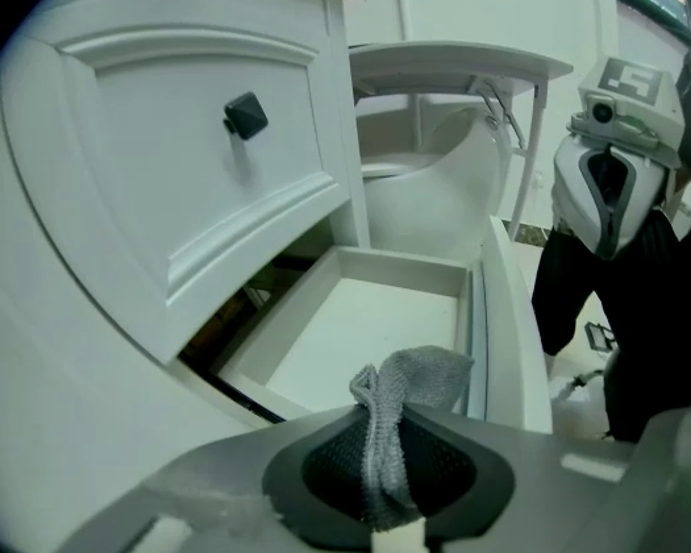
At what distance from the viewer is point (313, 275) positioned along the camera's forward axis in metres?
0.293

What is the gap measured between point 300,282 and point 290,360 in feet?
0.351

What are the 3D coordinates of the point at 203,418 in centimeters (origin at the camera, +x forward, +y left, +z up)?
(12.6, 12.3, -11.2)

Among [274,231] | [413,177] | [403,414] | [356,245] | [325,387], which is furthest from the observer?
[413,177]

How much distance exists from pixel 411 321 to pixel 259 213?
0.223 metres

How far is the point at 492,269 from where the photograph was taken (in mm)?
164

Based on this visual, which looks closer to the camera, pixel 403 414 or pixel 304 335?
pixel 403 414

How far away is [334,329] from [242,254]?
166mm

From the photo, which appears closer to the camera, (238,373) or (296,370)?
(238,373)

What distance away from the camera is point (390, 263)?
12.05 inches

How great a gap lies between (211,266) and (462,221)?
2.253ft

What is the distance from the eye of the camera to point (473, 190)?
20.51 inches

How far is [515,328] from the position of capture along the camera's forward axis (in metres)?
0.089

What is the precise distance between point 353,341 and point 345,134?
285 millimetres

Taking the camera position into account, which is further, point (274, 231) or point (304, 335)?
point (304, 335)

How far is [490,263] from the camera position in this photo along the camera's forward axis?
0.177 meters

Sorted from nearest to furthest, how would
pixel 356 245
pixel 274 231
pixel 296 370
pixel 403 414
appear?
pixel 403 414
pixel 274 231
pixel 296 370
pixel 356 245

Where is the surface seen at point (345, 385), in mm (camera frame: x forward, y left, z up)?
(208, 2, -124)

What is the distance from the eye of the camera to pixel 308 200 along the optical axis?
0.711 feet

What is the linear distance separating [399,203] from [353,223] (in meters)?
0.327

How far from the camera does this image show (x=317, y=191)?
0.753 ft

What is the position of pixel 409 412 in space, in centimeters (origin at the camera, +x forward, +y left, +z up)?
(8.0, -3.0, -6.7)

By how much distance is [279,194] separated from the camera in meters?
0.186
